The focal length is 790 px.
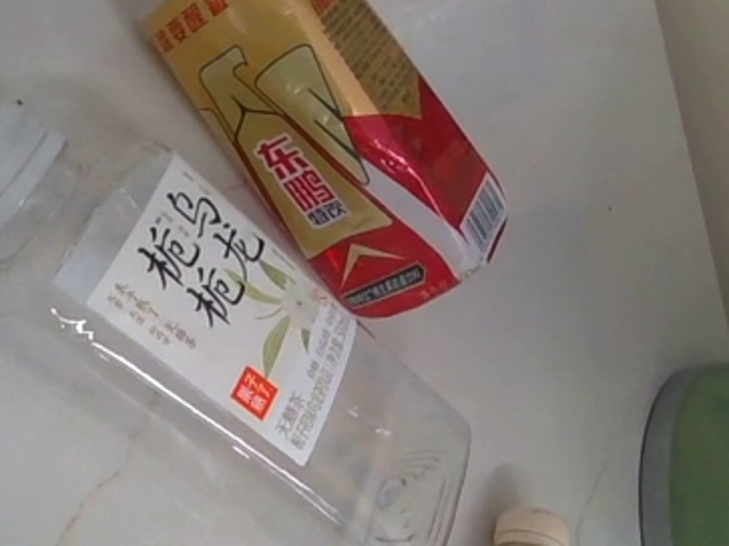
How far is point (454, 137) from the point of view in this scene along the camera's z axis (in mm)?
288

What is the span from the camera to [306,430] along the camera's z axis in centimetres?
22.8

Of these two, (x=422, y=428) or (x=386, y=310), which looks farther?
(x=386, y=310)

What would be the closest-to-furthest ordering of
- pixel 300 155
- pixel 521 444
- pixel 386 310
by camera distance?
1. pixel 300 155
2. pixel 386 310
3. pixel 521 444

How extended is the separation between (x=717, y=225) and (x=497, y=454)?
38.9 cm

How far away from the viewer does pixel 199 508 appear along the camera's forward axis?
10.00 inches

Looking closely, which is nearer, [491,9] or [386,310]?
[386,310]

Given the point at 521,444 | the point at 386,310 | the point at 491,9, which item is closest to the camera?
the point at 386,310

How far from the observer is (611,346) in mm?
482

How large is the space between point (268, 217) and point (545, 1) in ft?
0.960

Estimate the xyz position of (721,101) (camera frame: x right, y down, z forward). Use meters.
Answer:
(0.286, -0.138, 0.663)

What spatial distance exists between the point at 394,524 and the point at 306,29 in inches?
6.25

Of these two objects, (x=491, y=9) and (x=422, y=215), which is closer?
(x=422, y=215)

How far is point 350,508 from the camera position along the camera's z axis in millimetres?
240

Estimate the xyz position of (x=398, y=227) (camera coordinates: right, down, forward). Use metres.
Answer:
(0.011, -0.015, 0.277)

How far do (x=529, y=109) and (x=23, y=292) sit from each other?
0.339 metres

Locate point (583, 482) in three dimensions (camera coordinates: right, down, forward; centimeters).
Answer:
(11.7, 11.3, 43.0)

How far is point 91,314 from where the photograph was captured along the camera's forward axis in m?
0.190

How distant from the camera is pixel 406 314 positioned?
350 millimetres

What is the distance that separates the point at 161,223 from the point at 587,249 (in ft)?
1.085

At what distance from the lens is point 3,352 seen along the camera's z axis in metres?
0.217

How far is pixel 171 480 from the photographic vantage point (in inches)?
9.79
